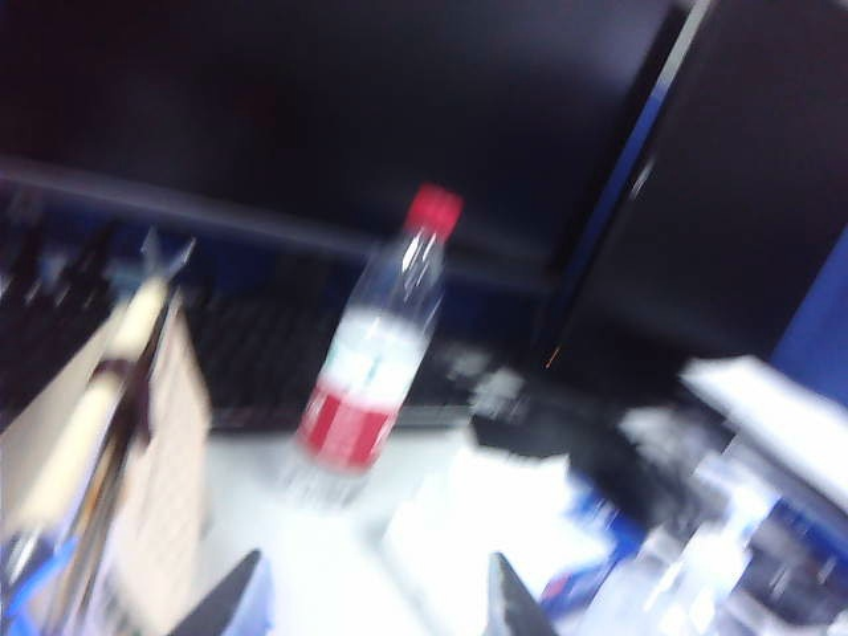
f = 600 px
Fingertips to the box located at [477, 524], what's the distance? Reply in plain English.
The gap from the gripper tips to the box located at [477, 524] is around 31.0 centimetres.
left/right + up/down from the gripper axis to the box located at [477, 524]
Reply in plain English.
In the end effector's frame, pointing the fingers straight at the box located at [477, 524] calls for a shift of 3.4 centimetres to the right and 22.4 centimetres down.
